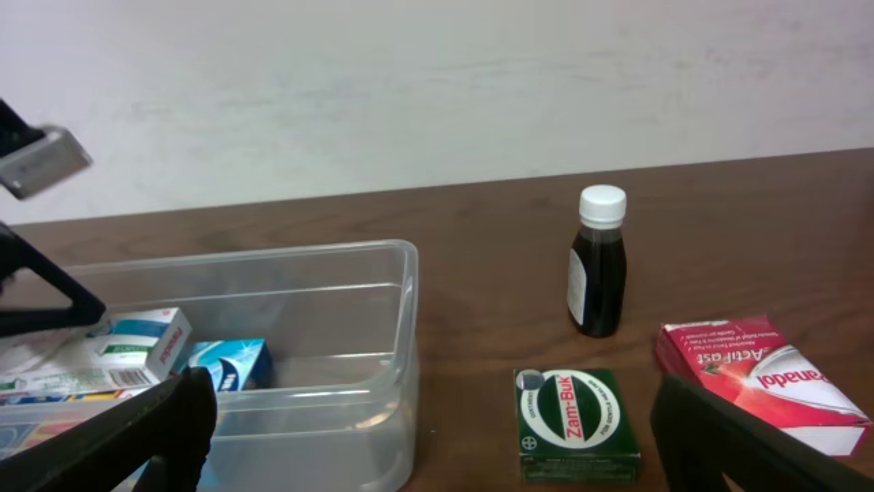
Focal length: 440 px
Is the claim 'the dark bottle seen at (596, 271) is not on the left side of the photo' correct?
Yes.
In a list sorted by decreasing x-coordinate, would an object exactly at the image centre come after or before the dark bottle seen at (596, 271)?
After.
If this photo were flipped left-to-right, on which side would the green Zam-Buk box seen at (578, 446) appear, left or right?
Left.
